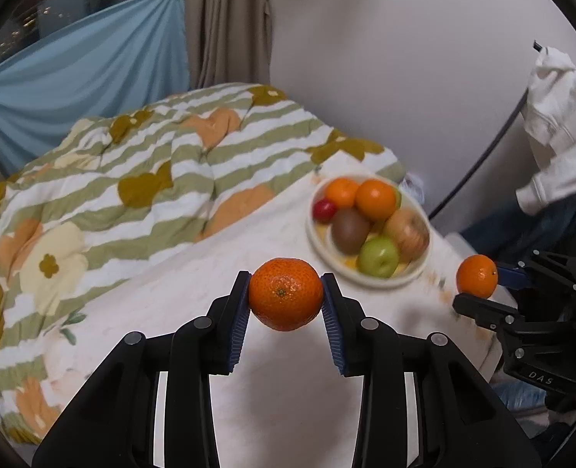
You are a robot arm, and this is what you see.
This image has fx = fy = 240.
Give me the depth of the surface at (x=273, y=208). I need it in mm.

Estimated at 377 mm.

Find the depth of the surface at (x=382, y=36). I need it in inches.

The surface at (x=382, y=36) sits about 22.8 in away.

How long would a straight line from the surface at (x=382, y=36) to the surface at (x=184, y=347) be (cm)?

About 97.6 cm, straight-line.

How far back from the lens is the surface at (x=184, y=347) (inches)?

It's 2.6 in away.

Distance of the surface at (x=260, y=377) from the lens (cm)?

It's roughly 22.7 cm from the lens.

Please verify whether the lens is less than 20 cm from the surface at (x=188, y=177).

No

